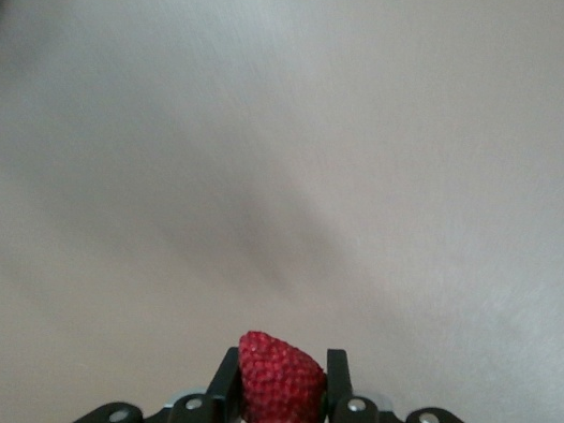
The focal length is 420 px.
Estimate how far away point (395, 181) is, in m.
0.22
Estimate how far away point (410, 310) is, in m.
0.23
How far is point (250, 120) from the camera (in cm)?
22.2
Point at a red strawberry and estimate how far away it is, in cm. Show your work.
Pixel: (283, 381)
Opposite edges: (243, 387), (325, 387)
Size in pixels = 325 - 243 = 82 px
Actual size ≈ 2.6 cm
Distance from the camera = focal length · actual size / size in pixels = 420 · 2.6 / 82 = 13.3 cm
